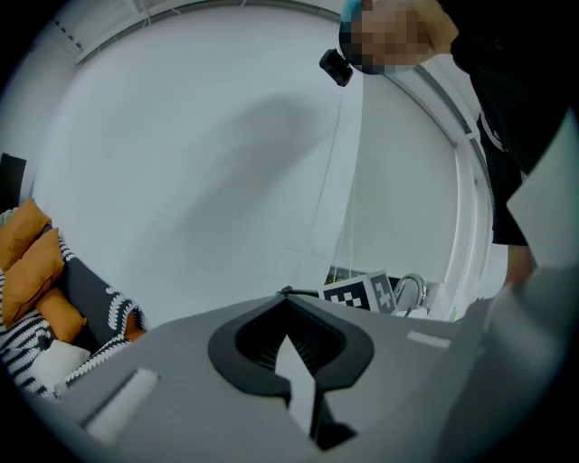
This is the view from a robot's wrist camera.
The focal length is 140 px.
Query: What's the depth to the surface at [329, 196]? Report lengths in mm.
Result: Maybe 381 millimetres.
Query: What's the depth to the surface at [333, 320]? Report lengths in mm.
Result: Maybe 62 millimetres.
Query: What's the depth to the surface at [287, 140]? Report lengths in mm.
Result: Maybe 351 millimetres.
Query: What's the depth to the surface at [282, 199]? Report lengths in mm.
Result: Maybe 360 millimetres.
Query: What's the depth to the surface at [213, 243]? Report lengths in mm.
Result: Maybe 340 millimetres.
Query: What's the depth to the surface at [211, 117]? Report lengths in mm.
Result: Maybe 310 millimetres.
